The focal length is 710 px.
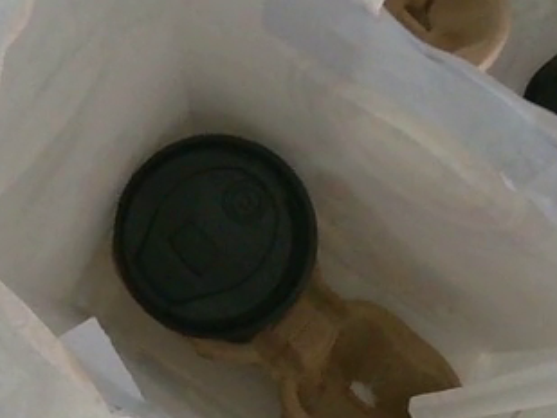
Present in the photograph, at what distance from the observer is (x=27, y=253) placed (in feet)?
0.830

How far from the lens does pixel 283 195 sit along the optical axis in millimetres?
297

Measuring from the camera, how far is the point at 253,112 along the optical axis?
0.308 m

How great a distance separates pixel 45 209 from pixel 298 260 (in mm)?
105

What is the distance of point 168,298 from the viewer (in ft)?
0.965

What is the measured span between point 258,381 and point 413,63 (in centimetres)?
24.5

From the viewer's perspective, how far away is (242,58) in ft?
0.883

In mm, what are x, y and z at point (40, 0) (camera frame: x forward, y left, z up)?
(187, 62, 54)

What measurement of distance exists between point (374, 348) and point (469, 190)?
0.590ft

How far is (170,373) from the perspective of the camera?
0.375m

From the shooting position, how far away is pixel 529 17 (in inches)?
19.25

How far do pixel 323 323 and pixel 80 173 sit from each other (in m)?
0.173

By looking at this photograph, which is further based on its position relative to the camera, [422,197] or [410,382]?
[410,382]

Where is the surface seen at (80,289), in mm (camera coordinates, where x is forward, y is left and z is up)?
(336, 95, -39)

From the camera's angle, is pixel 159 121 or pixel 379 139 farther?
pixel 159 121

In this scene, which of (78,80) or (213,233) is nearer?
(78,80)

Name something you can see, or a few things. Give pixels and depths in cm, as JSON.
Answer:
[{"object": "pulp carrier", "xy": [361, 408], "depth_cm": 41.3}, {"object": "paper bag", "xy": [141, 11], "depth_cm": 24.1}]

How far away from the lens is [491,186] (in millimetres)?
240
